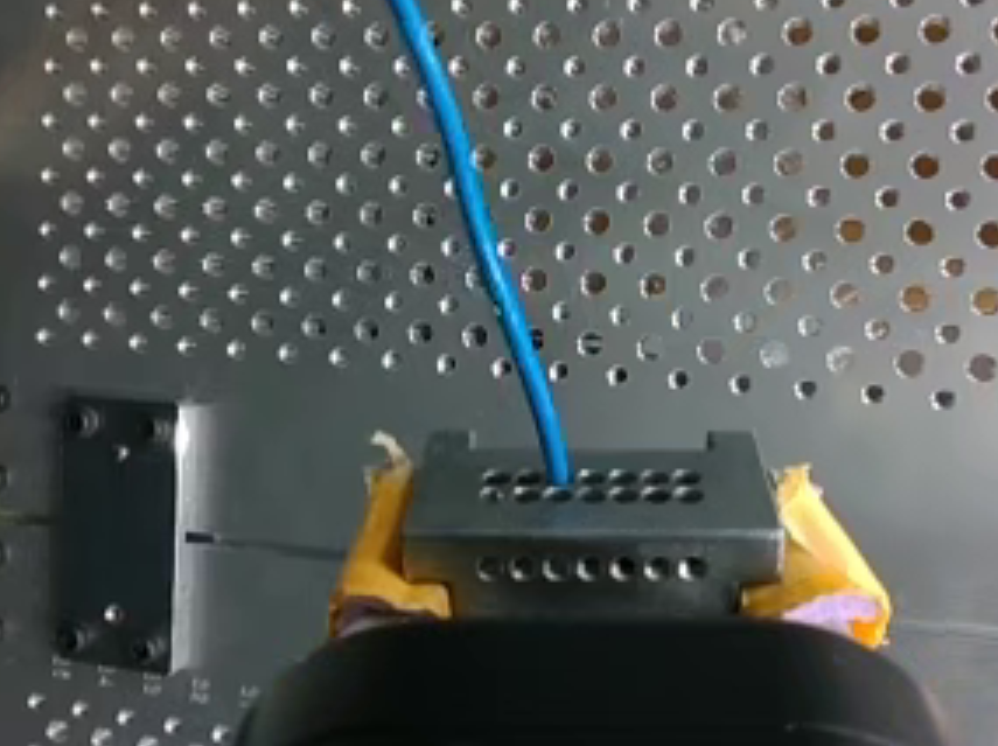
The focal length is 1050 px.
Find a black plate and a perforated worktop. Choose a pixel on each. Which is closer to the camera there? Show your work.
Black plate: pixel (124, 530), depth ≈ 38.6 cm
Perforated worktop: pixel (912, 173), depth ≈ 31.9 cm
Compare the depths: 31.9 < 38.6
Closer to the camera: perforated worktop
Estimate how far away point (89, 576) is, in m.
0.39
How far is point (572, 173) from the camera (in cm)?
34.4
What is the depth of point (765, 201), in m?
0.33
